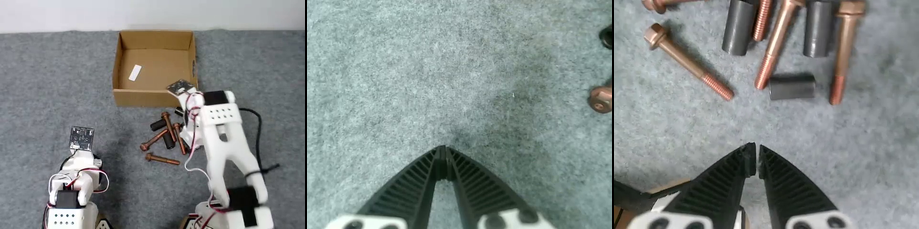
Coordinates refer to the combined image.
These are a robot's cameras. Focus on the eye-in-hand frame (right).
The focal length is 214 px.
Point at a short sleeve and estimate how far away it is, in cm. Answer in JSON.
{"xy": [792, 87], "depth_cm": 16.2}
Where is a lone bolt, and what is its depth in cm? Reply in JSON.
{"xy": [686, 59], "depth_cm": 15.9}
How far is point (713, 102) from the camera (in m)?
0.186
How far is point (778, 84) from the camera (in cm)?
16.2
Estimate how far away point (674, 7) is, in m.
0.152
